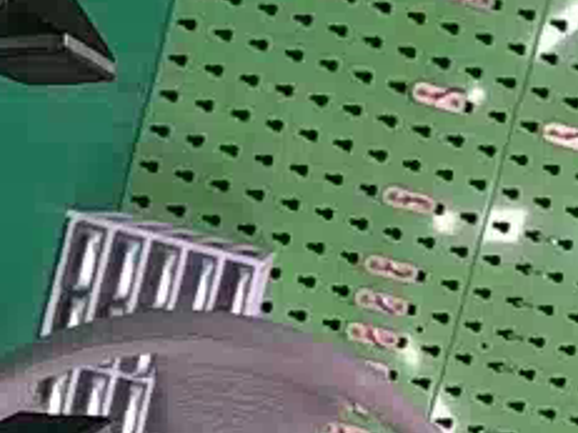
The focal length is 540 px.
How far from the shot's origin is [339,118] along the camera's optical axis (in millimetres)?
747

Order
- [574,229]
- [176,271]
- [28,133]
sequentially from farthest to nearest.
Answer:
1. [574,229]
2. [176,271]
3. [28,133]

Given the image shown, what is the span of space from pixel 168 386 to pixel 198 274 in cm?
38.4

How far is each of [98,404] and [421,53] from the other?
597 mm

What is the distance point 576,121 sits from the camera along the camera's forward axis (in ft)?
2.387

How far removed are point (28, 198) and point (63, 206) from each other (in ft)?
0.226

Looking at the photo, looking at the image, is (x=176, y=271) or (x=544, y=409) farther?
(x=544, y=409)

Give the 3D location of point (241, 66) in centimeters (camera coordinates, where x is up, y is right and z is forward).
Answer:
(20.2, -6.1, 75.4)

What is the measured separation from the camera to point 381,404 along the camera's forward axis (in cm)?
21.7

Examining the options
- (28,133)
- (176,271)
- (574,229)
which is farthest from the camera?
(574,229)

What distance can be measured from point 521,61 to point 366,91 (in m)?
0.223

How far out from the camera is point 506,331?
74.9 centimetres

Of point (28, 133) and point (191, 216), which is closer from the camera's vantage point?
point (28, 133)

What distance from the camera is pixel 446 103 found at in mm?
736

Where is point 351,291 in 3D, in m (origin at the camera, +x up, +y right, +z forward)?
(-0.105, 0.089, 0.747)

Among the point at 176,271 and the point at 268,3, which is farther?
the point at 268,3

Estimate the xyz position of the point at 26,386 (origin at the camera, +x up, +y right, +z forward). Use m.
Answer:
(-0.068, -0.103, 0.223)

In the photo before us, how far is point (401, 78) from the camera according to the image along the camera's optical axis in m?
0.741

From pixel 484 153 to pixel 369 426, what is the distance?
42.4 centimetres

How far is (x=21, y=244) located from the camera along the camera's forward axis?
21.56 inches

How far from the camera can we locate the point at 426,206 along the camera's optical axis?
74.1cm

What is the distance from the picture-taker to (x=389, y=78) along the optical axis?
2.435 ft

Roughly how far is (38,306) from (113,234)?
109 mm
